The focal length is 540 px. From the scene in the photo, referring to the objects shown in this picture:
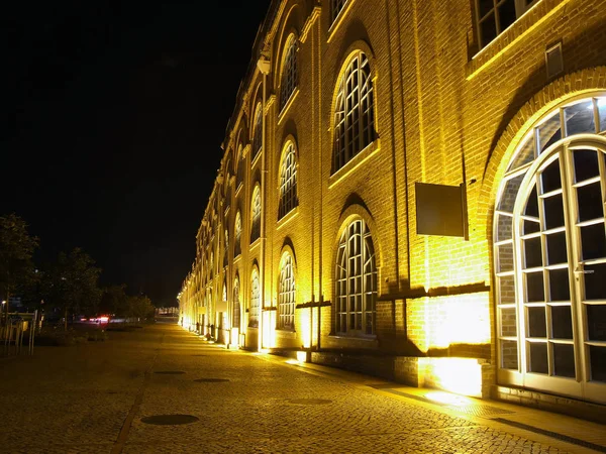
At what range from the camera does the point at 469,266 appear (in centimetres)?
829

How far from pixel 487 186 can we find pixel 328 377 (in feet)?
16.7

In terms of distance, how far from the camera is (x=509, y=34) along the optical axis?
24.6 feet

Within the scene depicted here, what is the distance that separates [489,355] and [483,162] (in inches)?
111

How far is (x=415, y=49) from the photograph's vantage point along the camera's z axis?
33.3ft

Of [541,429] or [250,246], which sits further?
[250,246]

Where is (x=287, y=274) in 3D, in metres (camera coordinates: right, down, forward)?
(-0.56, 1.73, 19.47)

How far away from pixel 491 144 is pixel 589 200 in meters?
1.55

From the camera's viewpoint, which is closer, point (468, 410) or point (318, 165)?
point (468, 410)

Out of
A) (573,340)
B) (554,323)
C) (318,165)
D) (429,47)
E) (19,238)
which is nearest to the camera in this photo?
(573,340)

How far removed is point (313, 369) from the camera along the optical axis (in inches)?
507

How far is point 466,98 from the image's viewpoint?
864 centimetres

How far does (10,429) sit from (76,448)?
128 centimetres

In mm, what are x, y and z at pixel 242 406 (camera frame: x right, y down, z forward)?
(-808, 2411, 7266)

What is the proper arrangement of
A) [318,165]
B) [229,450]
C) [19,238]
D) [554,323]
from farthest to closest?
[19,238]
[318,165]
[554,323]
[229,450]

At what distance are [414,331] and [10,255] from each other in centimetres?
1762

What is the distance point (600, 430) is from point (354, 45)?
1044cm

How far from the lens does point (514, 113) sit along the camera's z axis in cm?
743

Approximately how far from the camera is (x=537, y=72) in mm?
7004

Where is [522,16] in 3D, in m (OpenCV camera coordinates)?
(2.92, -2.80, 7.19)

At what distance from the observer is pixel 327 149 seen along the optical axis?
15.3 meters

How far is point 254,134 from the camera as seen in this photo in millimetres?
27750
